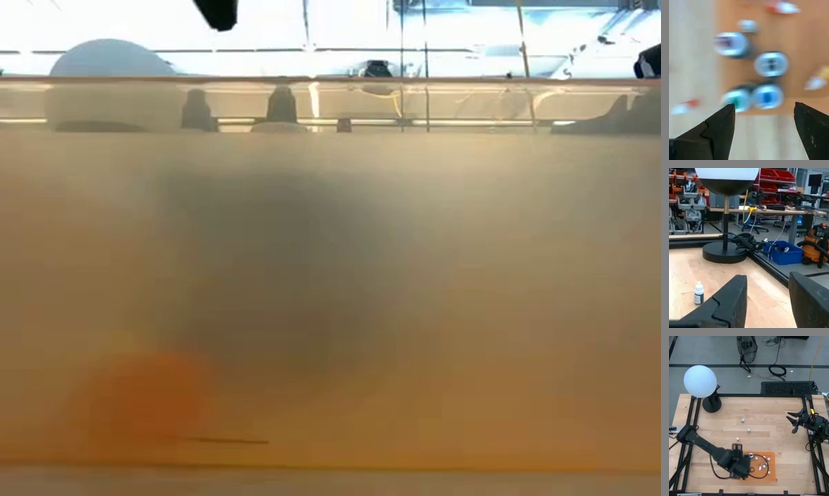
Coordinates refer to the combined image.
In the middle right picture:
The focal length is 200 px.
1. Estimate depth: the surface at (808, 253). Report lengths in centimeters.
288.7 cm
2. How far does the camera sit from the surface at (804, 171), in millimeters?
5055 mm
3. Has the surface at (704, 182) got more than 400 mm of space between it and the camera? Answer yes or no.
Yes
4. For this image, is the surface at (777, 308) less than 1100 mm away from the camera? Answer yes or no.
Yes
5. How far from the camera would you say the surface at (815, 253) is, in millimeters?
2852 mm
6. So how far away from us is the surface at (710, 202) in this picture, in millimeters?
2443 mm
